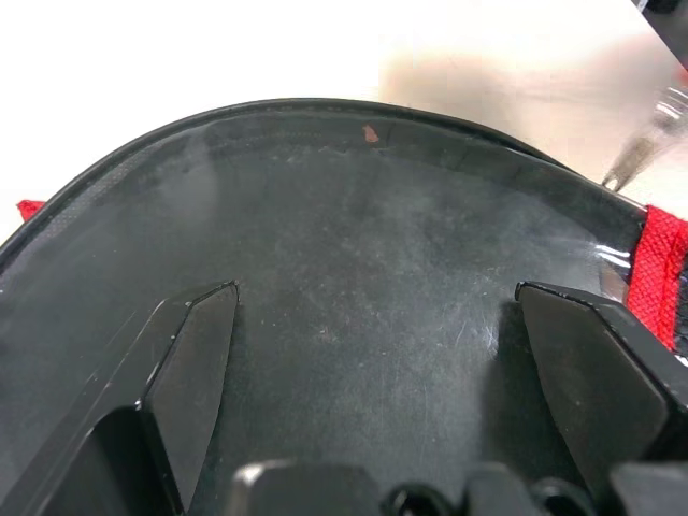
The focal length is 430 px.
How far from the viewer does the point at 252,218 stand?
0.12m

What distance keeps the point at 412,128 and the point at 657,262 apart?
0.08m

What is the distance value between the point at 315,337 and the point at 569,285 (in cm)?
6.8

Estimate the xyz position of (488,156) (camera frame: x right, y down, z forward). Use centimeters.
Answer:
(4.5, -3.2, 13.3)

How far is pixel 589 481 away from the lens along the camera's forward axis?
71 millimetres

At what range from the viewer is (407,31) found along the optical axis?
10.56 inches

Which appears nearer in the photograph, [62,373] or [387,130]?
[62,373]

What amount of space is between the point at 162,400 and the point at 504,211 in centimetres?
10.5

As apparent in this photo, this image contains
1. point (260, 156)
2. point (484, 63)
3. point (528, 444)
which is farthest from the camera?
point (484, 63)

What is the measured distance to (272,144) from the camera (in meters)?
0.14

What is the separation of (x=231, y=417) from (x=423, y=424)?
4.1 centimetres

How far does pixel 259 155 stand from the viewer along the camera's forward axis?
13.7 centimetres

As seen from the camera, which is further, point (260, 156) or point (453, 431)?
point (260, 156)

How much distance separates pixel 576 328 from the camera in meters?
0.08

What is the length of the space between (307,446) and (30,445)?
0.189ft

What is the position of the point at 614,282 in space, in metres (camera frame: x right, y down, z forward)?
(0.071, 0.006, 0.111)

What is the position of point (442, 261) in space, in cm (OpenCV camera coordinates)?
(2.7, 0.1, 11.7)

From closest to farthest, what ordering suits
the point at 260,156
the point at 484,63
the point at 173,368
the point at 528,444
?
1. the point at 173,368
2. the point at 528,444
3. the point at 260,156
4. the point at 484,63

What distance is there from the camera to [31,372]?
96 mm

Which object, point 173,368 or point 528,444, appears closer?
point 173,368

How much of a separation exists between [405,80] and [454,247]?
144mm

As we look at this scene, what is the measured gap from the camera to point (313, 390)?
9.6 centimetres

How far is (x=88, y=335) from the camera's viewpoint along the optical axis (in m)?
0.10
